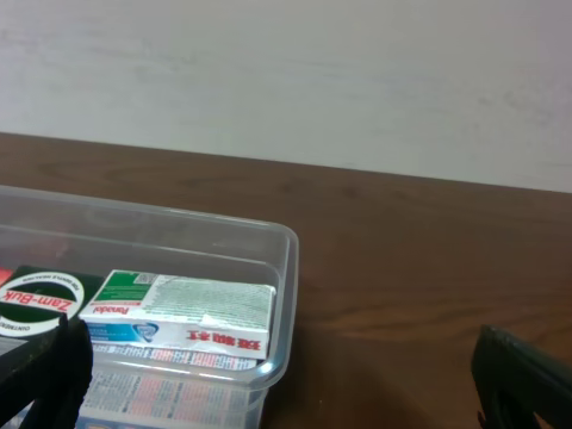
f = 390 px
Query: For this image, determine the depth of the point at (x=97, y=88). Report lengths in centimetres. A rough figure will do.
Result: 57
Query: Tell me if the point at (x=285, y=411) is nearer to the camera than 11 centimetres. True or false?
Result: false
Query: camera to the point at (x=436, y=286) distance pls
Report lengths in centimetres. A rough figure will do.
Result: 39
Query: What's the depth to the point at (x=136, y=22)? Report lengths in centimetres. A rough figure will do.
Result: 52
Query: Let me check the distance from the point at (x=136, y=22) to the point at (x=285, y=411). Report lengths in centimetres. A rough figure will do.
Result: 52
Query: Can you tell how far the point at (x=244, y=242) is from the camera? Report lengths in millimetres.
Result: 281
